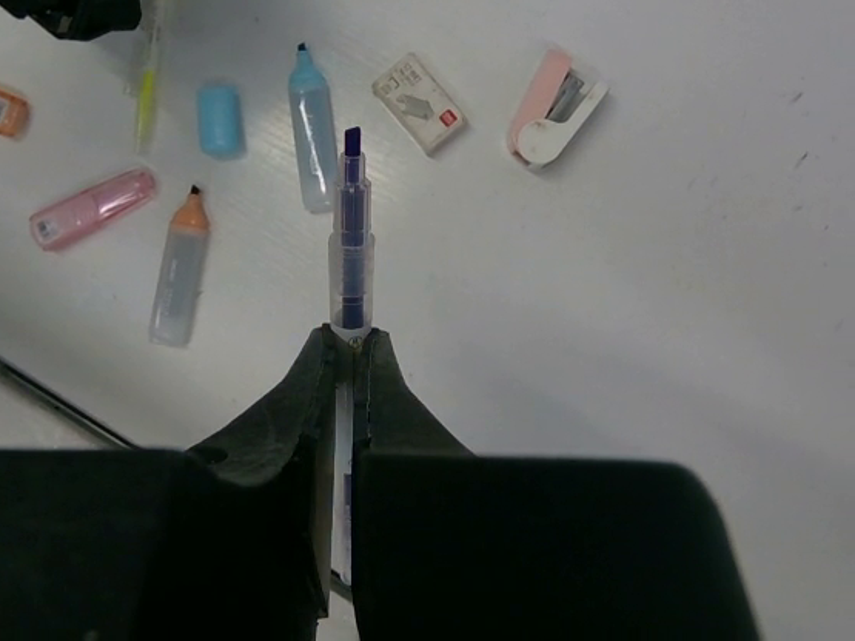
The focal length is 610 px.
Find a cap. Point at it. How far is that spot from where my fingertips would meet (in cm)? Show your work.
Where the fingertips would meet: at (351, 344), depth ≈ 14.9 cm
Cap: at (219, 113), depth ≈ 37.1 cm
Forward = object depth − fingertip depth = 37.1 − 14.9 = 22.2 cm
Right of the fingertips ≈ -9.0 cm
Down from the fingertips ≈ -11.3 cm
Straight-line distance = √(forward² + right² + down²) = √(22.2² + (-9.0)² + (-11.3)²) = 26.5 cm
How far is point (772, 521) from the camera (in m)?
0.36
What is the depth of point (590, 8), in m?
0.36
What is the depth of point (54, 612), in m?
0.03
